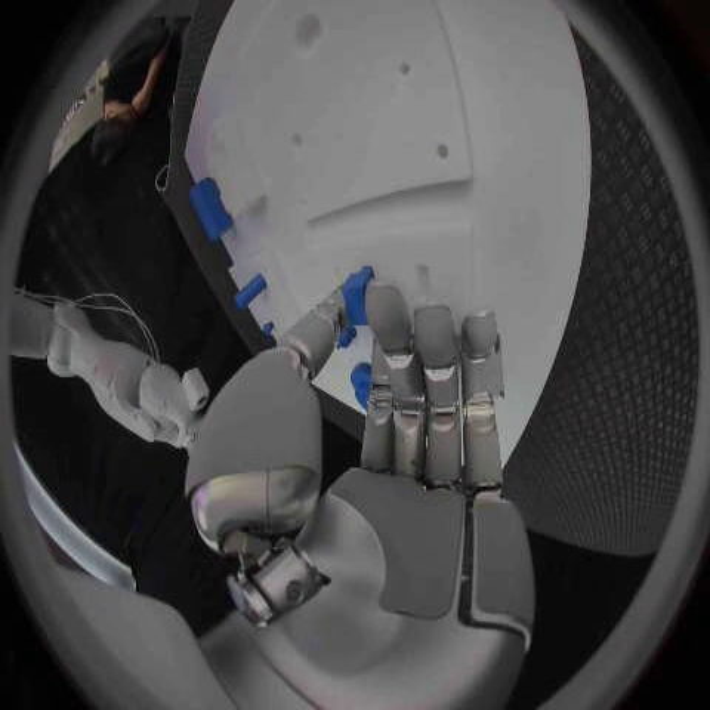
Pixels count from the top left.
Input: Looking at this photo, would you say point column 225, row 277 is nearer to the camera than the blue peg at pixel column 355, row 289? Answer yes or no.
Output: no
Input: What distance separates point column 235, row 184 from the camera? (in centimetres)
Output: 13.3
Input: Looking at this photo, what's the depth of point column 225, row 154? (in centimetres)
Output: 11.8
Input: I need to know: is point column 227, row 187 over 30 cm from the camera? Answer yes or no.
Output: no
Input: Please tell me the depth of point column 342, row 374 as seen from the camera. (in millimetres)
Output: 263
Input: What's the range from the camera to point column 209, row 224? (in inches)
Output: 6.7
